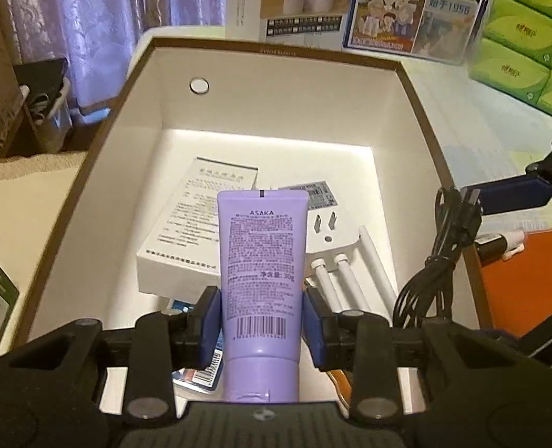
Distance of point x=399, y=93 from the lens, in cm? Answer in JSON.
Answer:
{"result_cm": 34.8}
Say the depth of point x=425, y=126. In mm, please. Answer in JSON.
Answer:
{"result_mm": 296}
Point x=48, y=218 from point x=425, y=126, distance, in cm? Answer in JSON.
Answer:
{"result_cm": 67.5}
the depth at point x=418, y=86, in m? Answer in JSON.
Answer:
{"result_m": 0.543}
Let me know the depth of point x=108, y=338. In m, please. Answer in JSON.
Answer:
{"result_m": 0.092}
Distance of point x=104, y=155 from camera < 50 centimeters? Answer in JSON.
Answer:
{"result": true}
